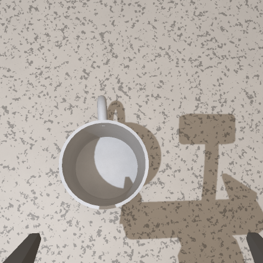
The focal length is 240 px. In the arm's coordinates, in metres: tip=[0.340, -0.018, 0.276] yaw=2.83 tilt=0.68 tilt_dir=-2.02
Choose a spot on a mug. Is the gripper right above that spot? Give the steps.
Mug: pixel (103, 162)
Spot straight below the gripper: (125, 200)
Gap right in the picture ≈ -0.028 m
Gap up in the picture ≈ 0.050 m
Picture right, in the arm's axes = (cos(yaw), sin(yaw)) = (cos(2.83), sin(2.83)) = (-0.952, 0.307)
Picture up, in the arm's axes = (-sin(yaw), cos(yaw)) = (-0.307, -0.952)
Move = gap right × picture right + gap up × picture up = -0.028 × (-0.952, 0.307) + 0.050 × (-0.307, -0.952) = (0.011, -0.056) m
New position = tip + move = (0.340, -0.018) + (0.011, -0.056) = (0.351, -0.074) m
Distance to move = √(0.011² + (-0.056)²) = 0.057 m
Lined up (within 0.02 m)? 0.057 ≥ 0.02, so no
